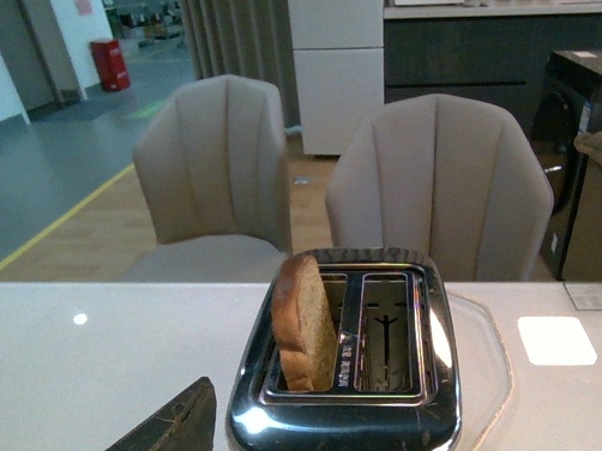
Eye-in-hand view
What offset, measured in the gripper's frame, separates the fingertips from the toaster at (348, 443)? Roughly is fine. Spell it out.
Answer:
left two centimetres, then down fourteen centimetres, then forward twelve centimetres
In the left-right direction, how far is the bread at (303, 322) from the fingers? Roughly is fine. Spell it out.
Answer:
left six centimetres
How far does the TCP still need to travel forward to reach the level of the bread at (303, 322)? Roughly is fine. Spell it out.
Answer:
twenty centimetres
